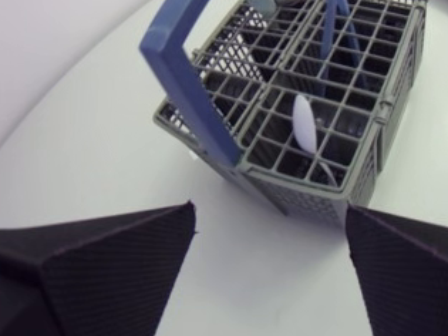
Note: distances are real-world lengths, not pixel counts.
how far point (320, 285) from point (431, 165)
Roughly is fine.
The real-world distance between point (320, 285) and point (431, 165) is approximately 14 centimetres.
Give the depth of point (383, 272) relative to the camera. Roughly is fine.
Point (383, 272) is at a depth of 7 centimetres.
What's farther from the viewpoint: point (67, 50) or point (320, 285)?
Of point (67, 50) and point (320, 285), the one sitting further away is point (67, 50).
So how far is point (244, 30) from point (67, 50)? Roughly is fine.
A straight line from point (244, 30) to point (67, 50) would be 48 centimetres long.
How much deeper does point (431, 165) sit in the image than point (195, 73)? Roughly is fine.
How much farther point (431, 165) is than point (195, 73) from the camera: 11 centimetres.
Point (244, 30) — depth? Roughly is fine.
The distance from the camera to point (244, 30) comes out to 23 centimetres.
